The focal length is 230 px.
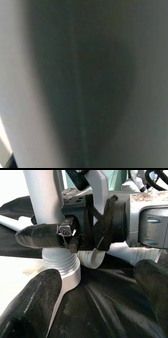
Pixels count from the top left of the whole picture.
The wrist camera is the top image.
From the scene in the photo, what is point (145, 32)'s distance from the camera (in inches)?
1.75

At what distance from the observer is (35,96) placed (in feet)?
0.161

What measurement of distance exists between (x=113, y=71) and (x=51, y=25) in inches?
0.59

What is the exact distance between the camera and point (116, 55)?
0.148 feet

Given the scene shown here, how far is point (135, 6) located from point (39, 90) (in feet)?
0.082

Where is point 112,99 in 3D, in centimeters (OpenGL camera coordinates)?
(0.6, -0.3, -4.8)

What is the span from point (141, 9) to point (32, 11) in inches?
0.79

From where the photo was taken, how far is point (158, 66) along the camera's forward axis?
47 mm

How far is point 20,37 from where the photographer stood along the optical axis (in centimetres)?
4.5

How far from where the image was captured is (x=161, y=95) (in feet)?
0.166

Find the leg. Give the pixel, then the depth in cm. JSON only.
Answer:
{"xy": [100, 96], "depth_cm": 4.8}

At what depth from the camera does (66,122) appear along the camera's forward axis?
0.164 ft

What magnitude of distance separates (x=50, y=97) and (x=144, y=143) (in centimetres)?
2.5

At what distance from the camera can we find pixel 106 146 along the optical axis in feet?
0.172

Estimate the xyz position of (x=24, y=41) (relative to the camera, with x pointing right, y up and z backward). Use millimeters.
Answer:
(-12, 8, -45)
